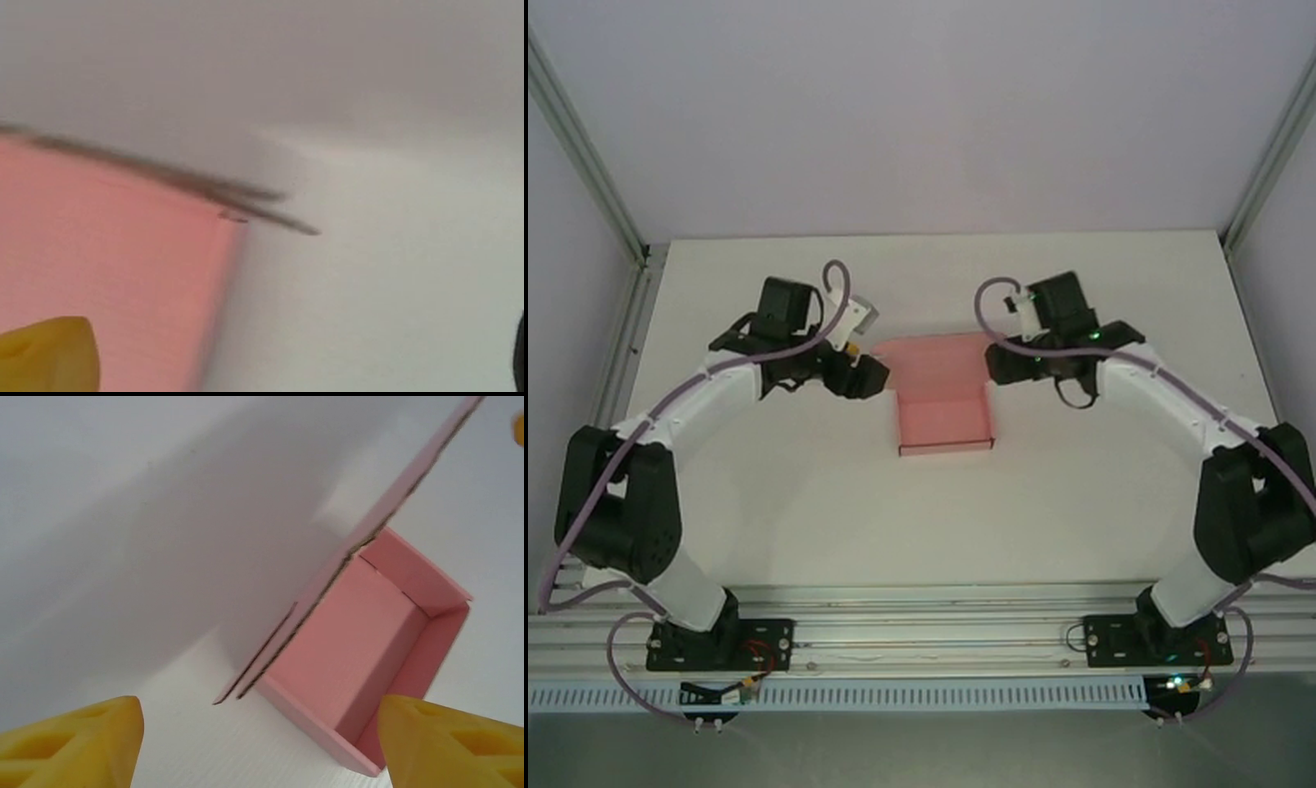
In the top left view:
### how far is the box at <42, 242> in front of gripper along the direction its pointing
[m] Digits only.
0.121

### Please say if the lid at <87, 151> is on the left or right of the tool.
left

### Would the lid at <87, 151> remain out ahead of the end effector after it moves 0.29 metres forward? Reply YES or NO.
NO

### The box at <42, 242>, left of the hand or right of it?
left

